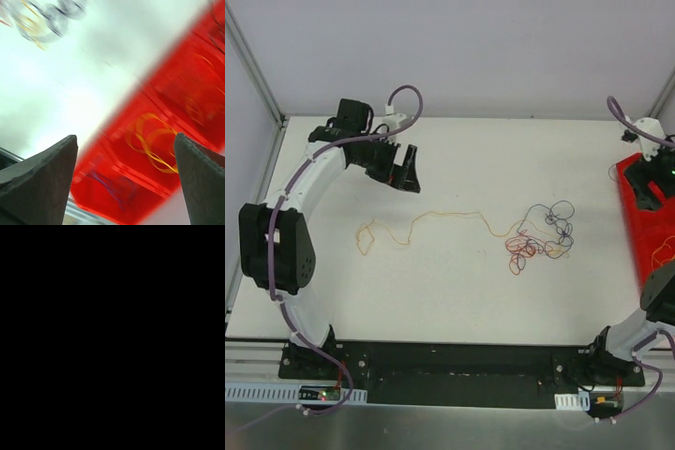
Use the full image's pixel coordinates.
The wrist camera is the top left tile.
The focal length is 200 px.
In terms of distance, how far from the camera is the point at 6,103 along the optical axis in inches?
14.77

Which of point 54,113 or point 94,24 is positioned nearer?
point 94,24

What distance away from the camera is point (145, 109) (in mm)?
339

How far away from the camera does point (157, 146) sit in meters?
0.424

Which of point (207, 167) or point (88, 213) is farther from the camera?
point (88, 213)

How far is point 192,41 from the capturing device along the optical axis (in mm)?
305

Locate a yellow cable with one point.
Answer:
[154, 141]

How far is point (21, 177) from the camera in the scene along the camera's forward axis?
0.078 m

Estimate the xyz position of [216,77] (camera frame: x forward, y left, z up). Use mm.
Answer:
(366, -195, 66)

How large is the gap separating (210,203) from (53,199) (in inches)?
2.95

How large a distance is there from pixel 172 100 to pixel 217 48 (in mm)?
127

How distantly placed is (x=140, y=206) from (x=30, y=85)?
32.9 centimetres

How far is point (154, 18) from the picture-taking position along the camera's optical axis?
12.67 inches

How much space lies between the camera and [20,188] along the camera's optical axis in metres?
0.074

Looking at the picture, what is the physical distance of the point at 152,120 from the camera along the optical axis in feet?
1.297

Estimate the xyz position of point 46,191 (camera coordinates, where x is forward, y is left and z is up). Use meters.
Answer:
(0.096, 0.030, -0.037)

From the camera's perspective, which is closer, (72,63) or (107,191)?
(72,63)

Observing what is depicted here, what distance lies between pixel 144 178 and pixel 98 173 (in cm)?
11.5
